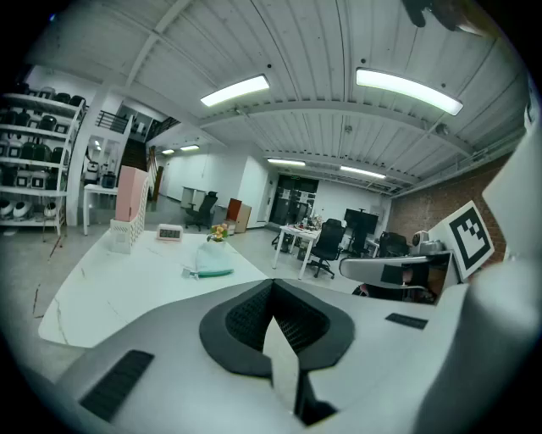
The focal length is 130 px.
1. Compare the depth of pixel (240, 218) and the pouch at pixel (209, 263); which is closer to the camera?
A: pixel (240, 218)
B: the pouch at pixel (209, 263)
B
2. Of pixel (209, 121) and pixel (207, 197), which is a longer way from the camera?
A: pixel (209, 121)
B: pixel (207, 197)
B
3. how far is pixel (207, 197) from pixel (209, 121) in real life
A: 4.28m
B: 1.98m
B
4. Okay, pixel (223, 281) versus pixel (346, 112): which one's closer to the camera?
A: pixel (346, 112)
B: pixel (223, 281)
B
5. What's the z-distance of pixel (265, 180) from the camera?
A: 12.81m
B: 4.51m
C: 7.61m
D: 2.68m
B
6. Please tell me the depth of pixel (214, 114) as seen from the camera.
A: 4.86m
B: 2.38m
B
